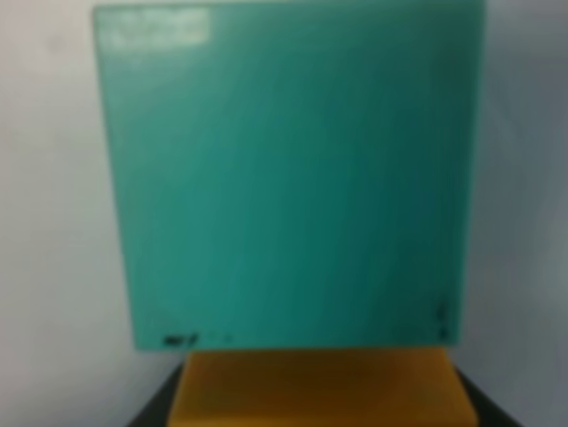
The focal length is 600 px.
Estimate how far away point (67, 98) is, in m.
0.107
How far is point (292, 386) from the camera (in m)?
0.097
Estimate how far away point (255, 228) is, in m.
0.080
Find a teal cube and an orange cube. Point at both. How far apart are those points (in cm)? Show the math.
Teal cube: pixel (288, 180), depth ≈ 7.8 cm
Orange cube: pixel (321, 412), depth ≈ 9.4 cm
Difference across the image ≈ 3.5 cm
Depth difference = 9.4 - 7.8 = 1.6 cm
Distance = √(difference across the image² + depth difference²) = √(3.5² + 1.6²) = 3.8 cm
